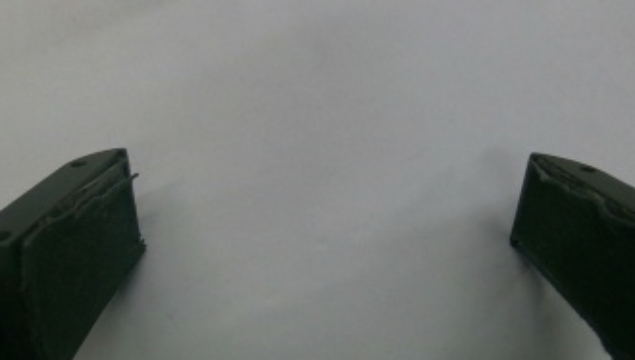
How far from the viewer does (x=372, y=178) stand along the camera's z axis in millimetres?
131

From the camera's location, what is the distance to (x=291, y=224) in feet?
0.415

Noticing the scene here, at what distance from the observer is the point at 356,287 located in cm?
12.2

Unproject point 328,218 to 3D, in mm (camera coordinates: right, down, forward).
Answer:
(3, 12, 127)

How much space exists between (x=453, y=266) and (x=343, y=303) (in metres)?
0.034

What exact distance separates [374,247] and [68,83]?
0.380 feet

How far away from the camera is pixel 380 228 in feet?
0.416

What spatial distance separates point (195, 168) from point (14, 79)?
0.074 metres

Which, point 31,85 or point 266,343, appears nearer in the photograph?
point 266,343

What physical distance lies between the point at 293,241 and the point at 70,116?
8.6 centimetres

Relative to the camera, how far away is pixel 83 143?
13.2cm

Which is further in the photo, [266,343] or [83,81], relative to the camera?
[83,81]

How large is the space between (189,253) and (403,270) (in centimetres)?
6.3

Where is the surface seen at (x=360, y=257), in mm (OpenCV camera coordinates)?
(13, 23, 124)

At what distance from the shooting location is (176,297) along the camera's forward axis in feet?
0.392

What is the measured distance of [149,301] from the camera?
0.390 ft

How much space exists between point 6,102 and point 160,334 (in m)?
0.096

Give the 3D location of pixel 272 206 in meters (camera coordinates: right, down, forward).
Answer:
(-0.014, 0.008, 0.128)

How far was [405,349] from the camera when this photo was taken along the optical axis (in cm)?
11.8

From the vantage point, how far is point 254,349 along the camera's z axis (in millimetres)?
117
